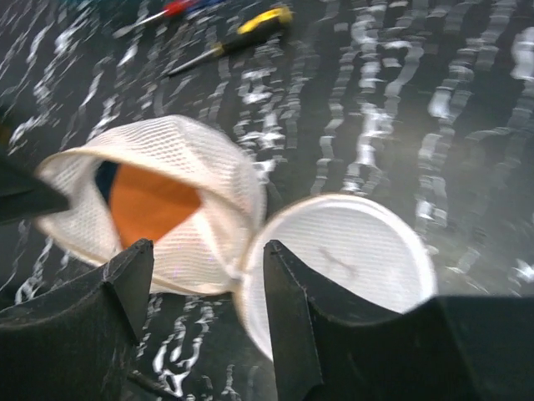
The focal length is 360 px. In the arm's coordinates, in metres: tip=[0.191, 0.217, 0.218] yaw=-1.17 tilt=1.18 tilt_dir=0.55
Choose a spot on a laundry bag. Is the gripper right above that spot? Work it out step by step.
Laundry bag: pixel (168, 145)
Going straight down, the gripper lands at: (291, 280)
Gap right in the picture ≈ -0.071 m
Gap up in the picture ≈ 0.099 m
Picture right, in the arm's axes = (cos(yaw), sin(yaw)) = (cos(-1.17), sin(-1.17)) = (0.390, -0.921)
Picture up, in the arm's axes = (-sin(yaw), cos(yaw)) = (0.921, 0.390)
Move = gap right × picture right + gap up × picture up = -0.071 × (0.390, -0.921) + 0.099 × (0.921, 0.390) = (0.063, 0.104) m
Target = tip + move = (0.191, 0.217) + (0.063, 0.104) = (0.254, 0.321) m
Length of the move = √(0.063² + 0.104²) = 0.122 m
Lined up (within 0.02 m)? 0.122 ≥ 0.02, so no
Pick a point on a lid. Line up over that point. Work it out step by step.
Lid: pixel (340, 231)
Going straight down, the gripper lands at: (291, 280)
Gap right in the picture ≈ 0.047 m
Gap up in the picture ≈ 0.042 m
Picture right, in the arm's axes = (cos(yaw), sin(yaw)) = (cos(-1.17), sin(-1.17)) = (0.390, -0.921)
Picture up, in the arm's axes = (-sin(yaw), cos(yaw)) = (0.921, 0.390)
Move = gap right × picture right + gap up × picture up = 0.047 × (0.390, -0.921) + 0.042 × (0.921, 0.390) = (0.057, -0.027) m
Target = tip + move = (0.191, 0.217) + (0.057, -0.027) = (0.248, 0.190) m
Length of the move = √(0.057² + (-0.027)²) = 0.063 m
Lined up before the move (within 0.02 m)? 0.063 ≥ 0.02, so no
